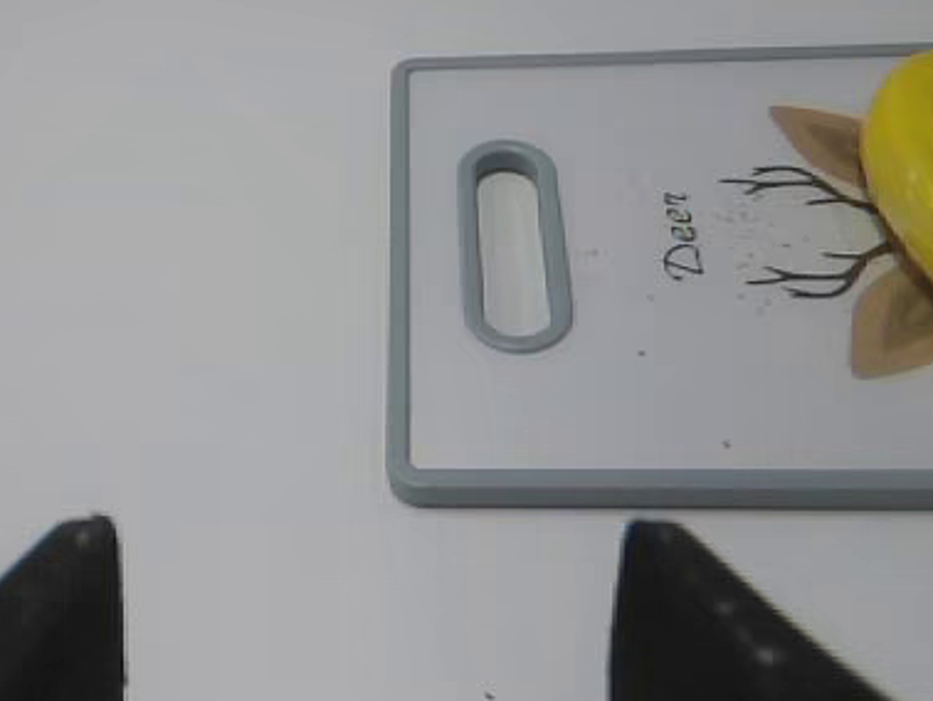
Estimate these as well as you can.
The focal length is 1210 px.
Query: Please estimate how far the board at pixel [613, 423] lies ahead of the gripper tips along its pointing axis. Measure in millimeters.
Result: 264
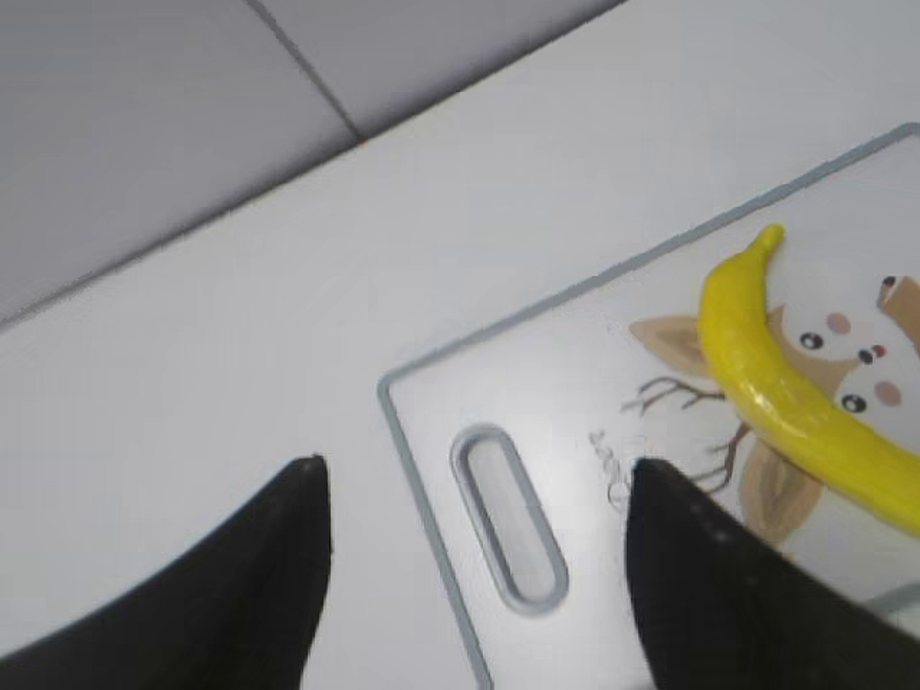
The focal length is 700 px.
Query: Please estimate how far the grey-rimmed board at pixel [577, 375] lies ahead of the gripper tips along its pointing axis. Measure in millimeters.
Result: 275
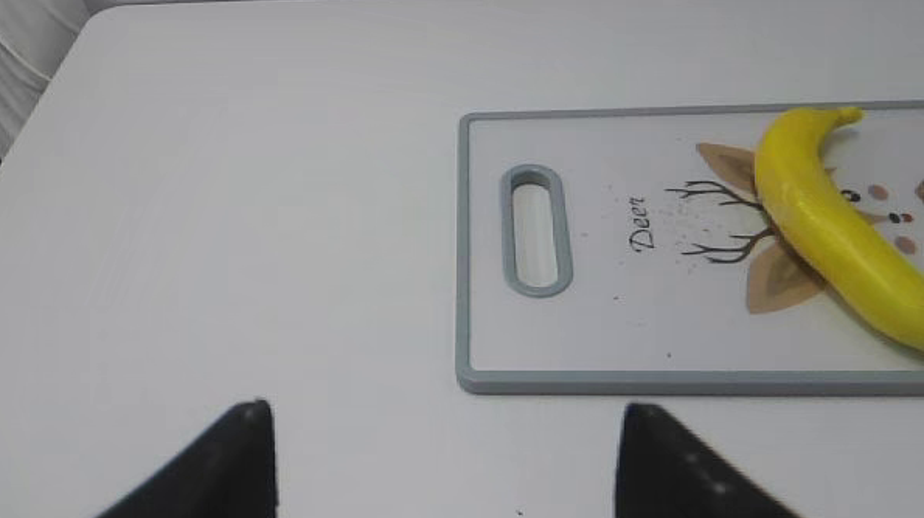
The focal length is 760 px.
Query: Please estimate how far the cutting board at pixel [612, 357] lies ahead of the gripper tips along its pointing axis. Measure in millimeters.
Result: 256
